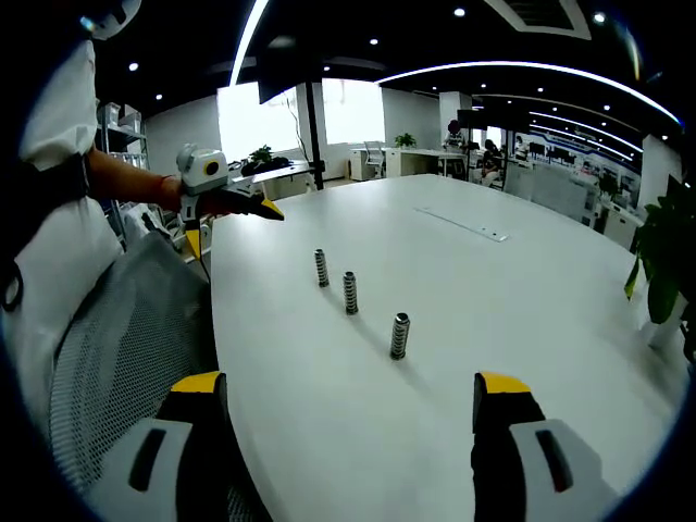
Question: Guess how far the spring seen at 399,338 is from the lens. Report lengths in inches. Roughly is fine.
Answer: Roughly 8 in from the viewpoint.

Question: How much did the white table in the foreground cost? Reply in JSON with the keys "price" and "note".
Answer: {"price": null, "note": "The photo can't show what the table cost."}

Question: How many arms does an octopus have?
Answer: An octopus has eight arms.

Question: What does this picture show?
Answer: A wide-angle view from a gripper shows three metal coils standing in a row on a large white surface in an office, with a person at the left holding another gripper device.

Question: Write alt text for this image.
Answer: Fisheye view of three upright metal coils on a white tabletop in an office, with gripper jaws in the foreground.

